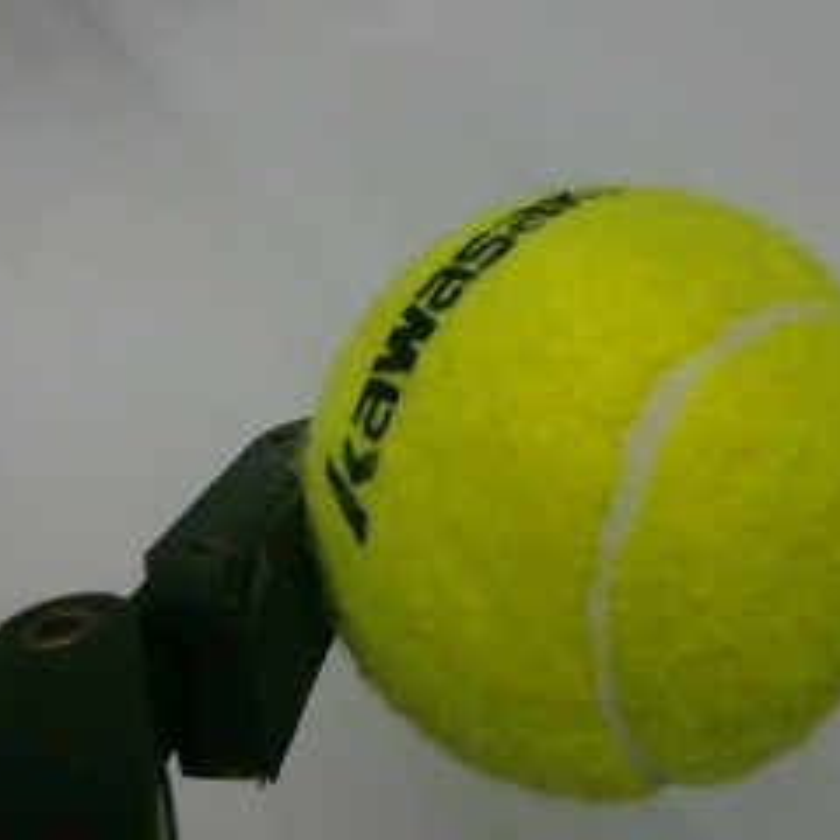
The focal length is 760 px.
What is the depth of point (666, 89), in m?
0.25
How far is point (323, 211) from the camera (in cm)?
22.6
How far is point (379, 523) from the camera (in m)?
0.07
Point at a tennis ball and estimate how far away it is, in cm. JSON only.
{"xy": [610, 463], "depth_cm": 6.1}
